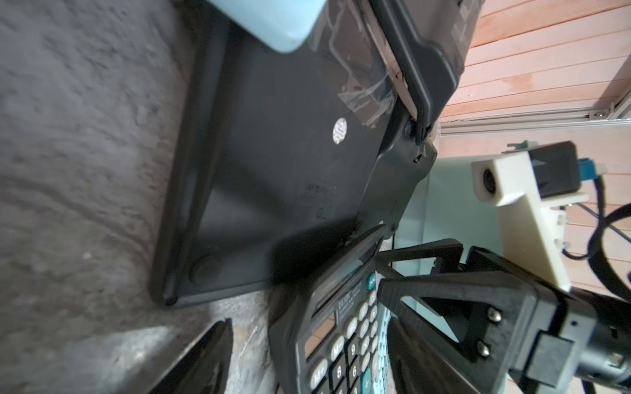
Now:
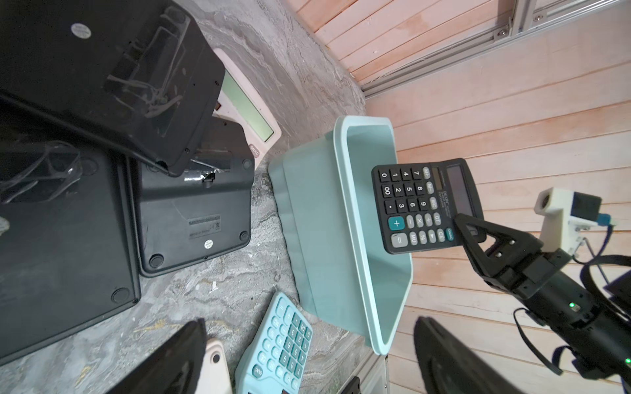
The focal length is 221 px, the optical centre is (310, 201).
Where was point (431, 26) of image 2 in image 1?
[534, 88]
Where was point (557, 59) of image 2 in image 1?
out of view
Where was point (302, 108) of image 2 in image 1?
hidden
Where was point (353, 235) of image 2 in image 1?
hidden
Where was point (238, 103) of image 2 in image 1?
hidden
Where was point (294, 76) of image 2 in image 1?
hidden
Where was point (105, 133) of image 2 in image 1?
[434, 77]
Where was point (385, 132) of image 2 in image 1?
hidden
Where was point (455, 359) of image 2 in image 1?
on the gripper
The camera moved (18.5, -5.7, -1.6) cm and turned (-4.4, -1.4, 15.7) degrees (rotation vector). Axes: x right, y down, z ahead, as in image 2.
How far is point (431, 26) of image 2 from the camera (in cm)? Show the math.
Match in image 1: (534, 88)
Lens distortion: small, but non-square pixels can throw off triangulation
Depth ~ 52.2 cm
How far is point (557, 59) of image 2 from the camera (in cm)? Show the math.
Match in image 1: out of view, so can't triangulate
Depth ~ 48.7 cm
